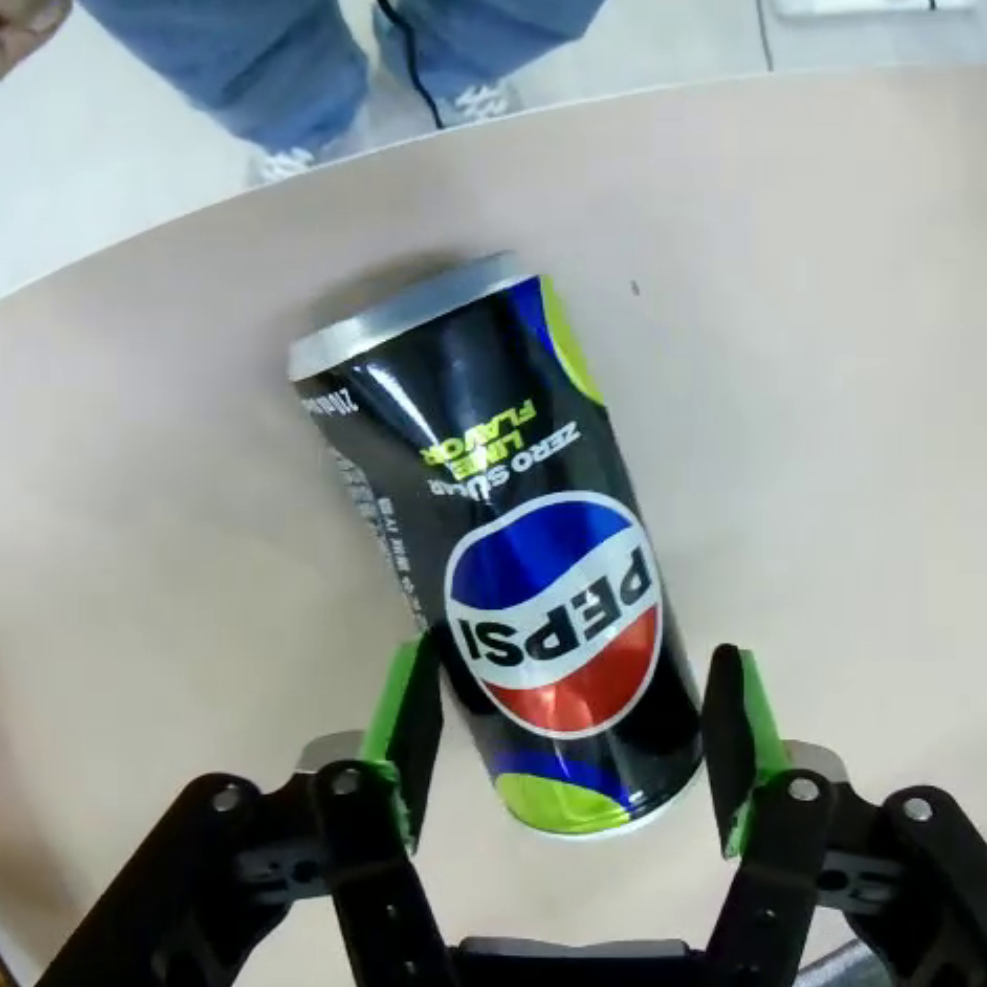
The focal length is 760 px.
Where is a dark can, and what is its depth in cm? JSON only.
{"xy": [451, 397], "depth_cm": 12.8}
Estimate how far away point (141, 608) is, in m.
0.167
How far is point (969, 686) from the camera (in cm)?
22.4
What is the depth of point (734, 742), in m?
0.122
